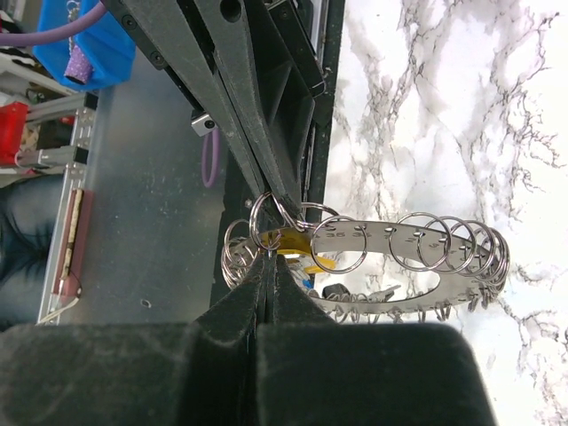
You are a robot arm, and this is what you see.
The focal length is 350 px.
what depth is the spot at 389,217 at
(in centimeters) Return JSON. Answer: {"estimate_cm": 37}
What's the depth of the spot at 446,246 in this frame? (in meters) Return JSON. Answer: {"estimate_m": 0.16}
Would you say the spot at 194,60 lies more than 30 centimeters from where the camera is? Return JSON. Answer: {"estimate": false}
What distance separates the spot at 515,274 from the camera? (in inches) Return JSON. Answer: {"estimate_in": 12}
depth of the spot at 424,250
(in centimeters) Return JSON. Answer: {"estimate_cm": 16}
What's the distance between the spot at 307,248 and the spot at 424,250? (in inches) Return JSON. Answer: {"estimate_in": 2}
